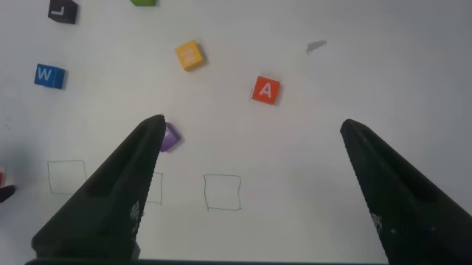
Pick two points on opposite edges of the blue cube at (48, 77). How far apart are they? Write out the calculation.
True size ≈ 2.8 cm
Opposite edges: (47, 86), (51, 66)
Apparent size = √((51 − 47)² + (86 − 66)²) = 20 px
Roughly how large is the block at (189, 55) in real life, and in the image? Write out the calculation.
True size ≈ 3.4 cm
Opposite edges: (184, 44), (195, 67)
Apparent size = √((195 − 184)² + (67 − 44)²) = 25 px
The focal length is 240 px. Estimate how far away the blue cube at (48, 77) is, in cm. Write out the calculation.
Distance = focal length × true size / apparent size = 240 × 2.8 / 20 = 33.6 cm
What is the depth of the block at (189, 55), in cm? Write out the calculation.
Distance = focal length × true size / apparent size = 240 × 3.4 / 25 = 32.6 cm
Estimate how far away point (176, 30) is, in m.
0.334
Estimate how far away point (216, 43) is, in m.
0.330
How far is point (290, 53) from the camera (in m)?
0.323
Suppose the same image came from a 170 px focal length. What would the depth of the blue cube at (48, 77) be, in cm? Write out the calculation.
Distance = focal length × true size / apparent size = 170 × 2.8 / 20 = 23.8 cm
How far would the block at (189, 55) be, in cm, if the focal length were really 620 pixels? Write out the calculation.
Distance = focal length × true size / apparent size = 620 × 3.4 / 25 = 84.3 cm
